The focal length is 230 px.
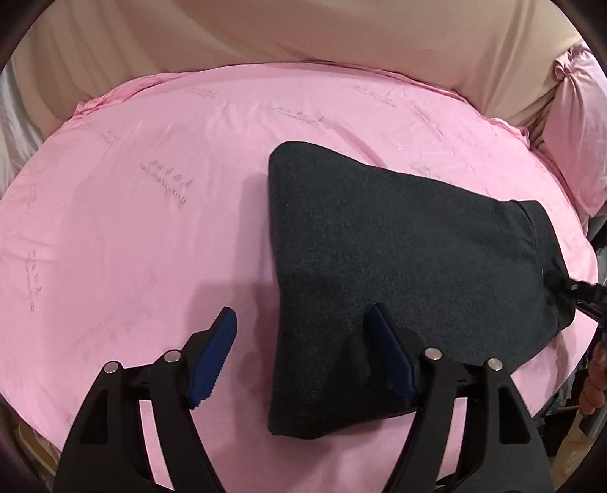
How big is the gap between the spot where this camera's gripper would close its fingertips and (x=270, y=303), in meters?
0.035

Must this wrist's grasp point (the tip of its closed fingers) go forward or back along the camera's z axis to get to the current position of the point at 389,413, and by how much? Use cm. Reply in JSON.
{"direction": "back", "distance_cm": 3.7}

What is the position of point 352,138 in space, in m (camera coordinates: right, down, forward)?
(0.064, -0.140, 0.279)

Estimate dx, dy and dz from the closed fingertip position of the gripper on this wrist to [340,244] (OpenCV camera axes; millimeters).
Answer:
(23, -36, 12)

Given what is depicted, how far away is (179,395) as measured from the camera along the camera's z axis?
0.054m

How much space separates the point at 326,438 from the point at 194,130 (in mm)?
365

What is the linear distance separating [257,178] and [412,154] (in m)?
0.212

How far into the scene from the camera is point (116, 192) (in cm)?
20.5

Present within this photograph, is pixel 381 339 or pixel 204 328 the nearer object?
pixel 381 339

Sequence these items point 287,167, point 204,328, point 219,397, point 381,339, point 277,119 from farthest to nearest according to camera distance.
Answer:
point 277,119 > point 287,167 > point 204,328 > point 219,397 > point 381,339

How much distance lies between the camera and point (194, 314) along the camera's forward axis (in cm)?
14.6

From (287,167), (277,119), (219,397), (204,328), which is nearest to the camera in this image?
(219,397)

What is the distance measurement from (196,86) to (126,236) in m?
0.390

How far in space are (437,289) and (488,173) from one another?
1.025 ft

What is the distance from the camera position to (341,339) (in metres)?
0.114

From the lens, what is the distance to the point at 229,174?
0.737 feet

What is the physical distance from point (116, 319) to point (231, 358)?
0.101 meters

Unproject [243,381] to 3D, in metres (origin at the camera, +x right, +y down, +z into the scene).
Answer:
(-0.037, 0.084, 0.126)

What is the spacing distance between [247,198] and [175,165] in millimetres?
111

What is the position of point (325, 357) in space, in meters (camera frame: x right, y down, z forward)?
(0.011, 0.056, 0.109)

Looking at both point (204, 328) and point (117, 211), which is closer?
point (204, 328)

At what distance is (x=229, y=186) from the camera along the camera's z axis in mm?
215

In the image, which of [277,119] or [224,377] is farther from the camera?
[277,119]

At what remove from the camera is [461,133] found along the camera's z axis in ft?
1.157

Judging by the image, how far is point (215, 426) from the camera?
0.350 feet

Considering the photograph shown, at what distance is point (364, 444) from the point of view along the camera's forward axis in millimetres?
107

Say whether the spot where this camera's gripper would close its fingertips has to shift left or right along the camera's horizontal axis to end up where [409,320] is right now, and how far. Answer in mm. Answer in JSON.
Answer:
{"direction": "right", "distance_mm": 62}
